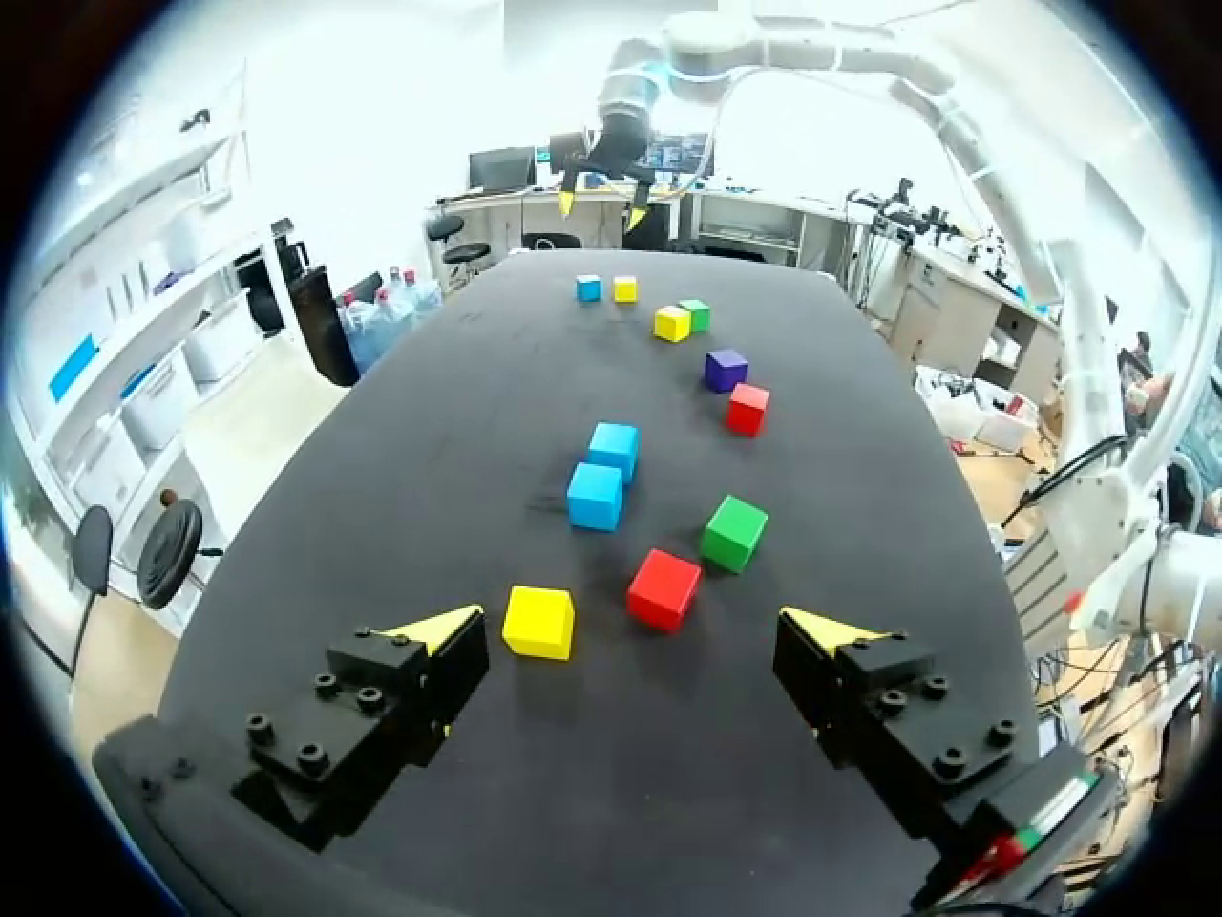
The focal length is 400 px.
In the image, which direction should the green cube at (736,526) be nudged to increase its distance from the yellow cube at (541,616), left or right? right
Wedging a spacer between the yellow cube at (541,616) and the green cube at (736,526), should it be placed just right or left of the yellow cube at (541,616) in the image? right
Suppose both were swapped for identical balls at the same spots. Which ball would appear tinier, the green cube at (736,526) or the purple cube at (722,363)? the purple cube
